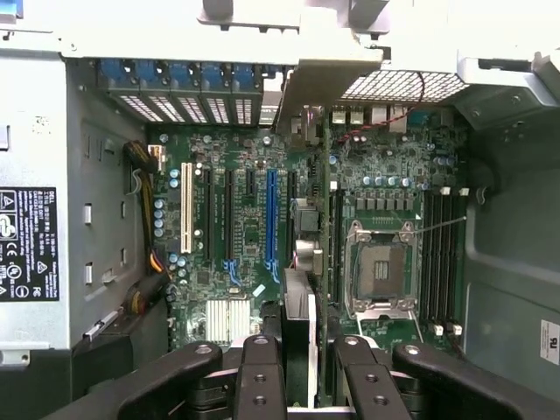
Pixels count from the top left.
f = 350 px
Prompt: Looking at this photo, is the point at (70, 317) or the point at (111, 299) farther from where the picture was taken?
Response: the point at (111, 299)

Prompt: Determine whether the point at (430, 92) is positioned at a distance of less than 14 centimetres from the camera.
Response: no

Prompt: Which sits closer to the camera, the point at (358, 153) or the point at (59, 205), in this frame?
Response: the point at (59, 205)

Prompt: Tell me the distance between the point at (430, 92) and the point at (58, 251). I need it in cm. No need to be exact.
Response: 29 centimetres

